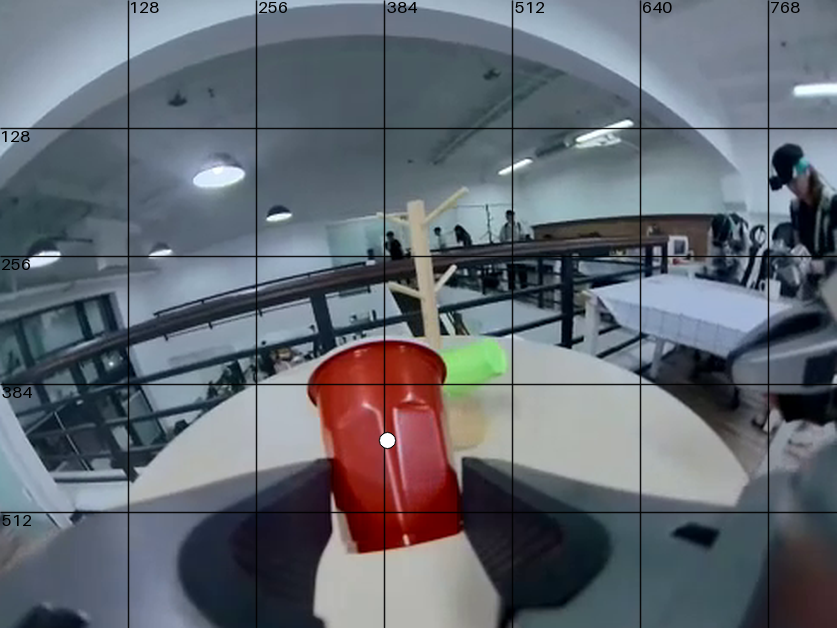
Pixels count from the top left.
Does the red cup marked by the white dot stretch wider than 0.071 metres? no
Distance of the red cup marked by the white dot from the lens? 0.092 metres
